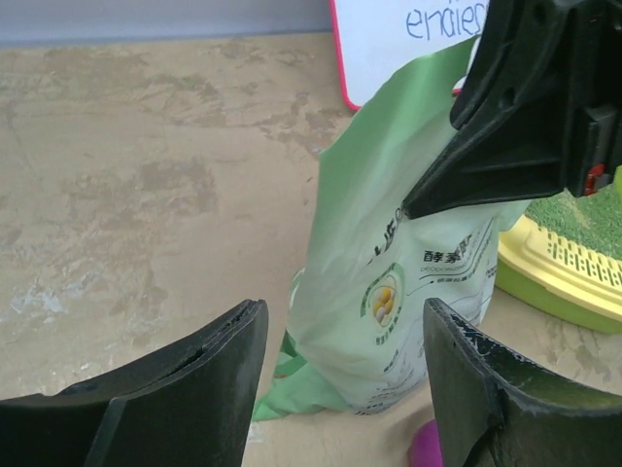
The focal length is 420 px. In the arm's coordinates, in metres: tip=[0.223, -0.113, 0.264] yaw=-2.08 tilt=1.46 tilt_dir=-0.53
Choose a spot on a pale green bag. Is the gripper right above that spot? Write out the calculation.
Pale green bag: at (389, 262)
Spot straight below the gripper: (275, 441)
Gap right in the picture ≈ 0.035 m
Gap up in the picture ≈ 0.058 m
Picture right, in the arm's axes = (cos(yaw), sin(yaw)) = (cos(-2.08), sin(-2.08)) = (-0.487, -0.873)
Picture up, in the arm's axes = (-sin(yaw), cos(yaw)) = (0.873, -0.487)
Move = gap right × picture right + gap up × picture up = 0.035 × (-0.487, -0.873) + 0.058 × (0.873, -0.487) = (0.034, -0.059) m
Target = tip + move = (0.223, -0.113) + (0.034, -0.059) = (0.257, -0.172) m
Distance to move = √(0.034² + (-0.059)²) = 0.068 m
Lined up (within 0.02 m)? 0.068 ≥ 0.02, so no
